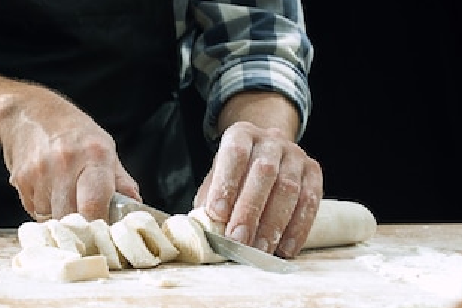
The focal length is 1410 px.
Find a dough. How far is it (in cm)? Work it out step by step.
Location: (155, 241)
Endpoints: (12, 259), (376, 223)
Size in the image = sqrt((376 - 12)^2 + (259 - 223)^2) = 366 px
True size: about 30.7 cm
Distance = focal length * true size / size in the image = 1410 * 30.7 / 366 = 118.3 cm
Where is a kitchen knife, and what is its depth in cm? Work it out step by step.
Location: (212, 237)
Endpoints: (112, 201), (294, 270)
Size in the image = sqrt((294 - 112)^2 + (270 - 201)^2) = 195 px
True size: about 16.2 cm
Distance = focal length * true size / size in the image = 1410 * 16.2 / 195 = 117.1 cm
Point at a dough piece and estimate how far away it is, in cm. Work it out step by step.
Location: (58, 265)
Endpoints: (12, 259), (108, 270)
Size in the image = sqrt((108 - 12)^2 + (270 - 259)^2) = 97 px
True size: about 7.5 cm
Distance = focal length * true size / size in the image = 1410 * 7.5 / 97 = 109.0 cm
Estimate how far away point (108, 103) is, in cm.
160.9
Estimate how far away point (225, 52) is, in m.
1.621
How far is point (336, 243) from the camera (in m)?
1.291
